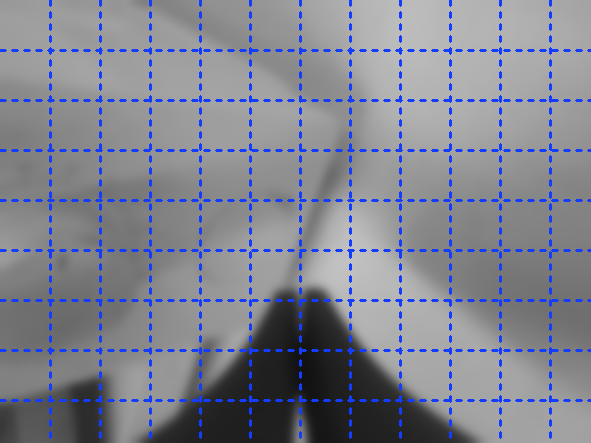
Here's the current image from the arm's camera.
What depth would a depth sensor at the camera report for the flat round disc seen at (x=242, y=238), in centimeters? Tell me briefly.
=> I'd estimate 15.4 centimeters.
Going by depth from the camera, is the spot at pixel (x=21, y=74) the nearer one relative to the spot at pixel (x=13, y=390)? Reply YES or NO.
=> YES.
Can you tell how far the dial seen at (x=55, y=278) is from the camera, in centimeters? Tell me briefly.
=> It's 9.9 centimeters away.
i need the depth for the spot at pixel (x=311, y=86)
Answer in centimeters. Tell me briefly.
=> Somewhere near 19.3 centimeters.
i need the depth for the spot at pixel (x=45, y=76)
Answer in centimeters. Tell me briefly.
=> Roughly 9.7 centimeters from the viewpoint.
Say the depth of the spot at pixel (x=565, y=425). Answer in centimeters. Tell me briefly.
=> 12.7 centimeters from the camera.
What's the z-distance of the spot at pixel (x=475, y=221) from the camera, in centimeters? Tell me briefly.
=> 14.4 centimeters, roughly.
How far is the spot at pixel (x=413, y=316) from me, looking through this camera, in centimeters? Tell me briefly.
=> It's 16.1 centimeters away.
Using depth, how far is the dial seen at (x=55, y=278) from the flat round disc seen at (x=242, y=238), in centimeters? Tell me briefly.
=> My estimate is 6.5 centimeters.
